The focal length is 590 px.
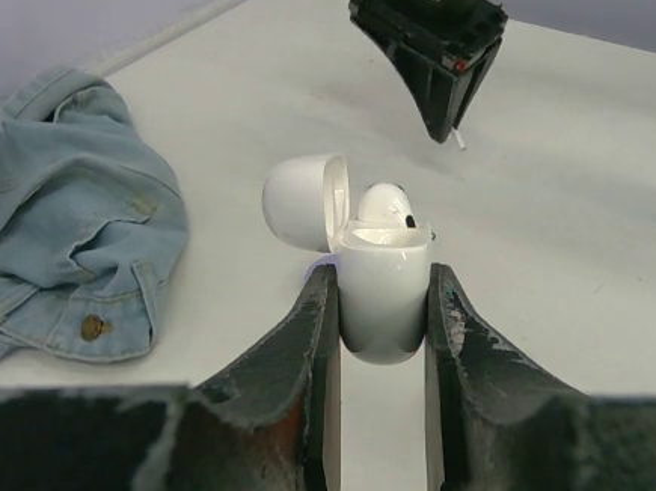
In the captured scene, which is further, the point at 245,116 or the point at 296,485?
the point at 245,116

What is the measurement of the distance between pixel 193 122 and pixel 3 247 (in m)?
0.22

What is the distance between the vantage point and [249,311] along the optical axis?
427 mm

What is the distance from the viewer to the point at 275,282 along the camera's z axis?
1.453ft

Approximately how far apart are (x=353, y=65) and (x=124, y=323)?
1.320 feet

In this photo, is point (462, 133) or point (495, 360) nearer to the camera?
point (495, 360)

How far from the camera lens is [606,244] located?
438mm

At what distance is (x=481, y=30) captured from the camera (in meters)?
0.40

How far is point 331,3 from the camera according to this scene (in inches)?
30.87

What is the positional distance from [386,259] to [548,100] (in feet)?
1.75

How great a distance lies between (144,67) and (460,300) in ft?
2.16

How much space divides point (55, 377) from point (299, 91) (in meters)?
0.36

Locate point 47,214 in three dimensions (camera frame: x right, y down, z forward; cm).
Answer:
(-20.5, -2.4, 45.5)

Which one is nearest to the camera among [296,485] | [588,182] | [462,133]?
[296,485]

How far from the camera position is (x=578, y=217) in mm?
460

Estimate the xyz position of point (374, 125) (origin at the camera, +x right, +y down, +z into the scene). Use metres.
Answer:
(0.046, -0.119, 0.574)

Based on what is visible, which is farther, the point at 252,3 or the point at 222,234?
the point at 252,3

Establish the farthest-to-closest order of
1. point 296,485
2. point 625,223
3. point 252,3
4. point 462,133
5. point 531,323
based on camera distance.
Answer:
point 252,3
point 462,133
point 625,223
point 531,323
point 296,485

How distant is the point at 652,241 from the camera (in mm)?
435

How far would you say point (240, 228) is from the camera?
488 millimetres

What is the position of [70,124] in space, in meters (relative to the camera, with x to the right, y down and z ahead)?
(-0.213, -0.102, 0.507)

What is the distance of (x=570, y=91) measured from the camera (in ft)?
1.93

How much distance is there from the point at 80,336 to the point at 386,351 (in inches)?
12.94
